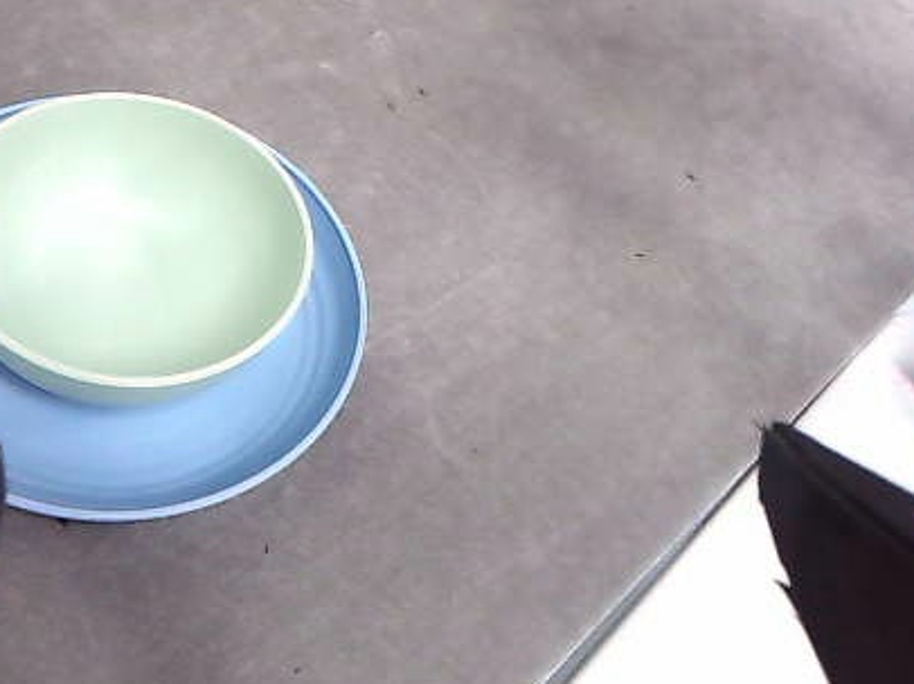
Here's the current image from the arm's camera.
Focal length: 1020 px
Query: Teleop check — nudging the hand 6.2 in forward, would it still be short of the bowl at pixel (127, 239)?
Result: yes
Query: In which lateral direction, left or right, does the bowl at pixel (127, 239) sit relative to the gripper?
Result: Left!
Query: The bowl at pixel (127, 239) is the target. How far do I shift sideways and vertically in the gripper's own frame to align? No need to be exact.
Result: It's 12 cm left and 10 cm down.
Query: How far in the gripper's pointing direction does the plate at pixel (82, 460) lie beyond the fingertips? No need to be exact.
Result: Roughly 22 cm.
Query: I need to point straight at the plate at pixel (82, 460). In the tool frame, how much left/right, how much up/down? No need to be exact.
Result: Move 11 cm left and 15 cm down.
